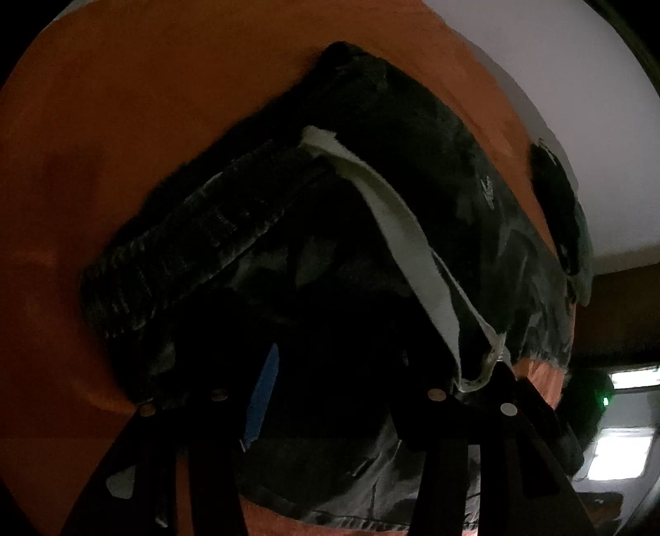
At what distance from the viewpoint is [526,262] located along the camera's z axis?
1.216 feet

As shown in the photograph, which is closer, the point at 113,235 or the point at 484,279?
the point at 113,235

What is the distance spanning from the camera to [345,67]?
0.182 metres

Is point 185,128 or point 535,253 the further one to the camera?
point 535,253

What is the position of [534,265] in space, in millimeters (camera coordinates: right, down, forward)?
(424, -23, 398)

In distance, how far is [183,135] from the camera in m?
0.139

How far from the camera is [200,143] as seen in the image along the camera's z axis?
5.72 inches

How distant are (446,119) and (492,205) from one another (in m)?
0.138

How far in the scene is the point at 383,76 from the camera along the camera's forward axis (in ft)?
0.668

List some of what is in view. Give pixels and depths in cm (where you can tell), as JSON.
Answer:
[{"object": "dark garment", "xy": [433, 173], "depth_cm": 22.7}, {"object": "white strip", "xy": [396, 215]}, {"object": "orange bedsheet-covered bed", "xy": [124, 173], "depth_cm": 11.7}]

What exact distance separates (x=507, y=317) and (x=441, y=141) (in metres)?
0.256

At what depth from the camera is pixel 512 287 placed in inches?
12.47

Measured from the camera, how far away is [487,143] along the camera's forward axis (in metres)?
0.365

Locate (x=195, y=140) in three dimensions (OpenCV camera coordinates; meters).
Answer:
(-0.095, -0.097, 0.143)

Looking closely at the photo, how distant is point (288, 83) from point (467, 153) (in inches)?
9.67

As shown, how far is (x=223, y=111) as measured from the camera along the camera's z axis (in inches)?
6.06

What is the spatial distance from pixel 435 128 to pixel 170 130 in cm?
27.0
